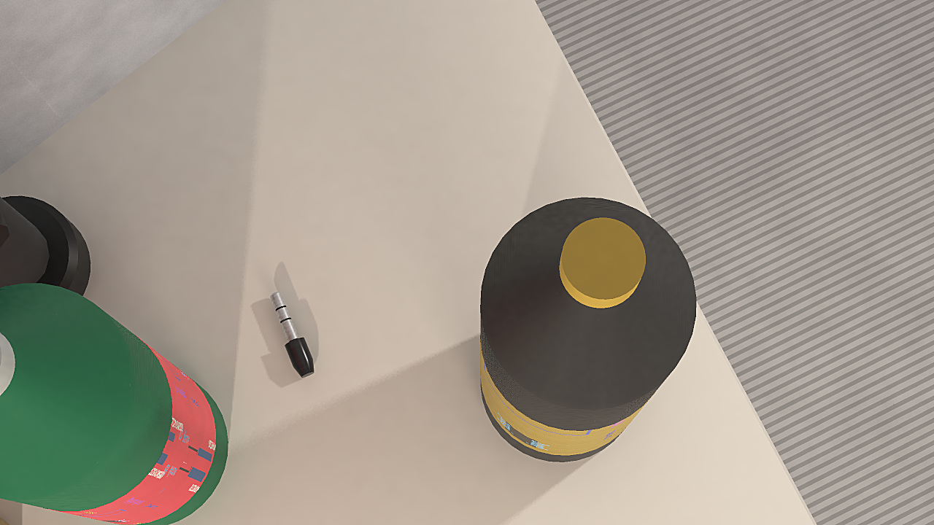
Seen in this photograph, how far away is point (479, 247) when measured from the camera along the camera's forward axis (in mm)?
857

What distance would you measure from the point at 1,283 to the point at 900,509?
111.4cm

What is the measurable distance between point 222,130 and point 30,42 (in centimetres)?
13.5

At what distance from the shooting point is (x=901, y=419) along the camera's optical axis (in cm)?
163.5

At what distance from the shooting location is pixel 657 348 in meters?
0.590

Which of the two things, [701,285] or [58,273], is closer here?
[58,273]

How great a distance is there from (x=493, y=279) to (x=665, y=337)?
72mm

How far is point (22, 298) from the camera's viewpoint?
59.6cm

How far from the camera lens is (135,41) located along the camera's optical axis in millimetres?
853

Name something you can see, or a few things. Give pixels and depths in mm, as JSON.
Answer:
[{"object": "bottle", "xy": [580, 325], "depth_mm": 564}]

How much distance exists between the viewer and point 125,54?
0.858 metres

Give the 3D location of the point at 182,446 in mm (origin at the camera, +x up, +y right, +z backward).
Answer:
(-87, -135, -714)

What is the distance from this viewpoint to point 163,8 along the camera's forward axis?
0.845 meters

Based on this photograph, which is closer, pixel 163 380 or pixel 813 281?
pixel 163 380

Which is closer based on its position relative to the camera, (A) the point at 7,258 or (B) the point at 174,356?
(A) the point at 7,258

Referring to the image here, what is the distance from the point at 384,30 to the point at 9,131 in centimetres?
22.0

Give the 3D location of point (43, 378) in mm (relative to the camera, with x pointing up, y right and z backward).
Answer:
(-43, -158, -563)

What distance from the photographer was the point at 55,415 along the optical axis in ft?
1.877
